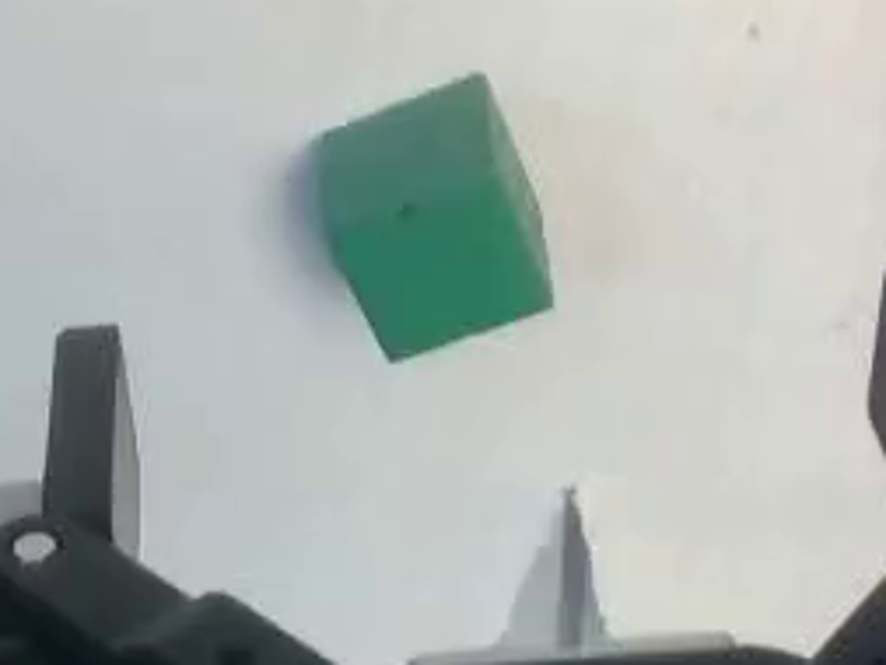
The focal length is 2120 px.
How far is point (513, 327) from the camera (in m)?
0.654
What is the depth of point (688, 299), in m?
0.645
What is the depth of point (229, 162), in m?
0.613
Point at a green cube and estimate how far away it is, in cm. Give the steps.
Location: (439, 215)
Edge pixels: (387, 105), (471, 335)
Size in pixels = √((471 - 387)² + (335 - 105)²) = 245 px
True size ≈ 6.9 cm
Depth = focal length × true size / size in pixels = 2120 × 6.9 / 245 = 59.7 cm
